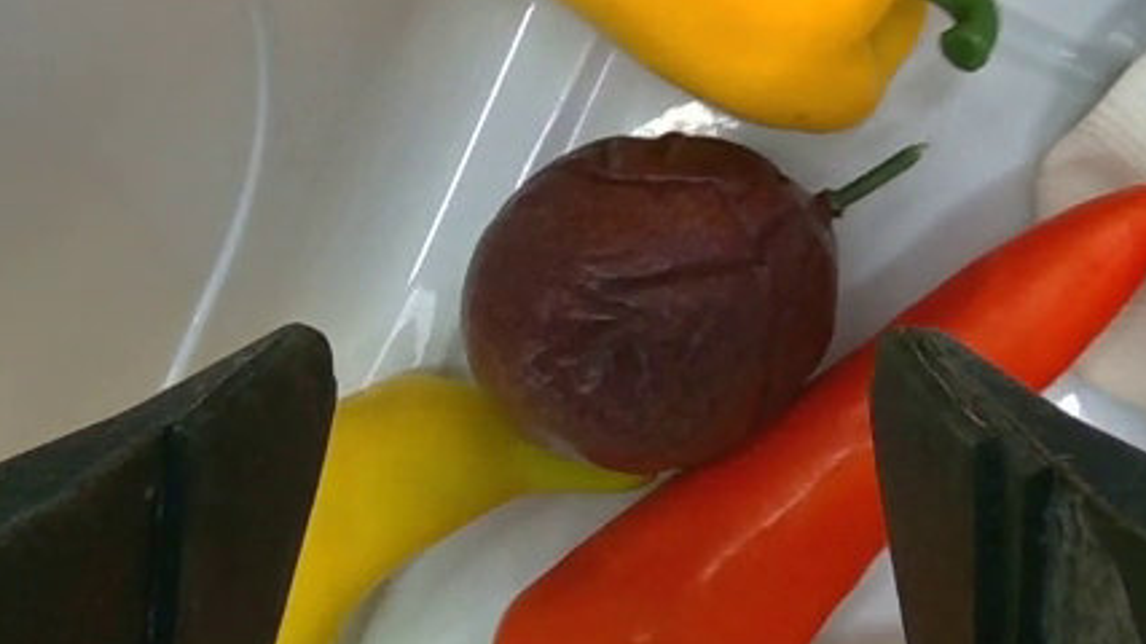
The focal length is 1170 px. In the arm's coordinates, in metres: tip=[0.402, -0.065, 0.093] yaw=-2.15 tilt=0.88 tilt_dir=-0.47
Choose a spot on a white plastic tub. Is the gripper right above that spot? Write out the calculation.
White plastic tub: pixel (38, 81)
Spot straight below the gripper: (623, 330)
Error right in the image: about -0.061 m
Error up in the image: about 0.033 m
Image right, in the arm's axes = (cos(yaw), sin(yaw)) = (cos(-2.15), sin(-2.15)) = (-0.547, -0.837)
Image up, in the arm's axes = (-sin(yaw), cos(yaw)) = (0.837, -0.547)
Move = error right * image right + error up * image up = -0.061 * (-0.547, -0.837) + 0.033 * (0.837, -0.547) = (0.061, 0.033) m
Target = tip + move = (0.402, -0.065) + (0.061, 0.033) = (0.463, -0.032) m
Length of the move = sqrt(0.061^2 + 0.033^2) = 0.069 m
Lined up (within 0.02 m)? 0.069 >= 0.02, so no
